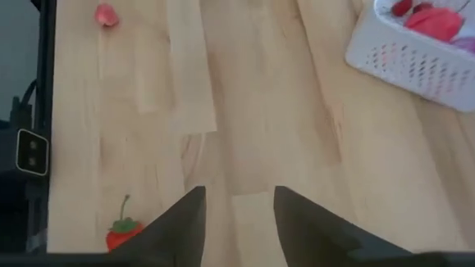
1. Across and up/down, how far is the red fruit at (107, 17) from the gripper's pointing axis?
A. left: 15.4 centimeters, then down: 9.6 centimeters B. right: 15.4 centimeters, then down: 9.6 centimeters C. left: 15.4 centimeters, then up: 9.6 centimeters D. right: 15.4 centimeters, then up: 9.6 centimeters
C
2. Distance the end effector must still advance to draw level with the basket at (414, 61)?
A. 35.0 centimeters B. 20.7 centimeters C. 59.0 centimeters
B
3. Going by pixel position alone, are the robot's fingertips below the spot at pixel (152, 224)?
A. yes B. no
B
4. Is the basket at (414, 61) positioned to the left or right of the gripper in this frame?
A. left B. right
B
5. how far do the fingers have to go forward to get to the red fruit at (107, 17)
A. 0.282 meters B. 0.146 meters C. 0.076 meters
A
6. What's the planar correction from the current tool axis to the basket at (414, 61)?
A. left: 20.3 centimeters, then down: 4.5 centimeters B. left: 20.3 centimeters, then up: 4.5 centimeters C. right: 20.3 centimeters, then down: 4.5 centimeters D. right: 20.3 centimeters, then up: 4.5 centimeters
D
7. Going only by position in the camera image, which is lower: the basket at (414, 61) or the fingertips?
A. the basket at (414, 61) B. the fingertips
B
